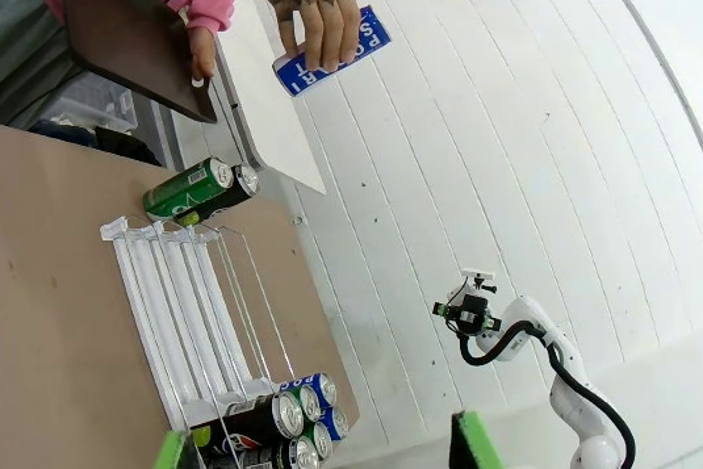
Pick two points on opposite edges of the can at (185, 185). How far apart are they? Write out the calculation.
True size ~ 5.0 cm
Opposite edges: (180, 174), (196, 206)
Size in the image = sqrt((196 - 180)**2 + (206 - 174)**2) = 36 px
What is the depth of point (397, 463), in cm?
216.5
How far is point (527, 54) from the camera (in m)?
1.904
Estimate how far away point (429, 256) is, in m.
2.078
